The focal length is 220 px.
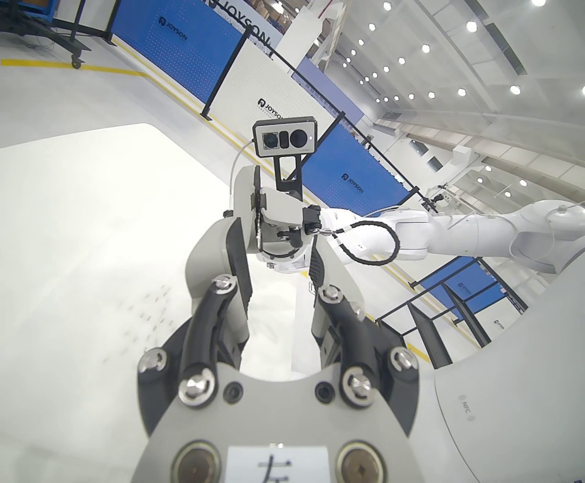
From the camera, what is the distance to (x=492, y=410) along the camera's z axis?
29.1 centimetres

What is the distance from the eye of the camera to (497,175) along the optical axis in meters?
4.896

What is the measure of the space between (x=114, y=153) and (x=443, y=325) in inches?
196.74

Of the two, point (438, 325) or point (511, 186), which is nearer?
point (438, 325)

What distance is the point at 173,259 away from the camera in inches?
14.98

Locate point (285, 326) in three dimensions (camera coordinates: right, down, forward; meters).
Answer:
(0.003, 0.185, 0.475)

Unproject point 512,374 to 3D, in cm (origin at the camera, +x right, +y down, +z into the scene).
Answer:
(34.6, 20.2, 29.7)

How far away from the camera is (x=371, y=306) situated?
251.2 centimetres

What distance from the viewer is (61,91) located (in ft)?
4.655

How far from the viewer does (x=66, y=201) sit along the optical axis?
312 millimetres

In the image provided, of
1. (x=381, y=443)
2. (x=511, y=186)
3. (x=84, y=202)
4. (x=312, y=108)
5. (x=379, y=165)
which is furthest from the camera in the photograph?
(x=511, y=186)

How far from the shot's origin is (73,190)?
330 mm

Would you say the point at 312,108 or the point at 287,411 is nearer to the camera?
the point at 287,411

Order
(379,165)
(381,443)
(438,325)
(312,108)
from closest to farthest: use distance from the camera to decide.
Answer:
(381,443) < (312,108) < (379,165) < (438,325)

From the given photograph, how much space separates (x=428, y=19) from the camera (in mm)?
3764

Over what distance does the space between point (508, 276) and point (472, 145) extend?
10.053ft

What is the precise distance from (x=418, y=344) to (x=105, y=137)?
341.0cm

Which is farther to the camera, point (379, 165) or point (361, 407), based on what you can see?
point (379, 165)

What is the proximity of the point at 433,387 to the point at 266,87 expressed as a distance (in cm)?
331.6

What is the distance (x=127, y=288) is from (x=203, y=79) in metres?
3.432

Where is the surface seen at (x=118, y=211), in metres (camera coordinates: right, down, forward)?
(-0.286, -0.052, 0.364)

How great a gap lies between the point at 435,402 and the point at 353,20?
7.821 metres

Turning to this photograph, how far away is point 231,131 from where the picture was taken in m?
3.164
